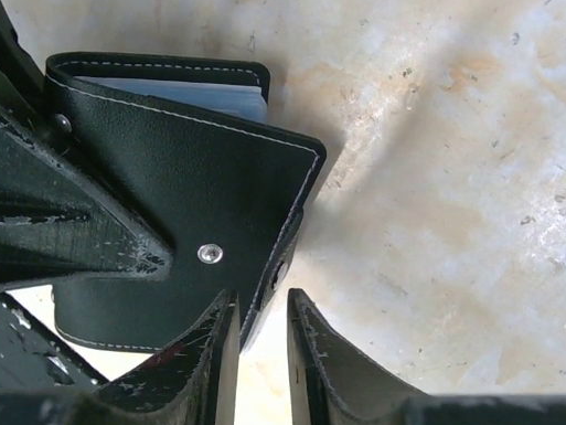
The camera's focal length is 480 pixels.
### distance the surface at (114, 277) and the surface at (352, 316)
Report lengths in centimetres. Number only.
8.8

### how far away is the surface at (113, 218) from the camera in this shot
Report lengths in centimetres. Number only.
14.6

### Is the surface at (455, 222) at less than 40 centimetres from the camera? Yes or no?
yes

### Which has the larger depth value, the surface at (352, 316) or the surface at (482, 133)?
surface at (352, 316)

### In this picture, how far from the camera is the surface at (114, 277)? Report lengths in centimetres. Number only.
15.7

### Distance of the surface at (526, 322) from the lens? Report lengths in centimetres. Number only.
16.1

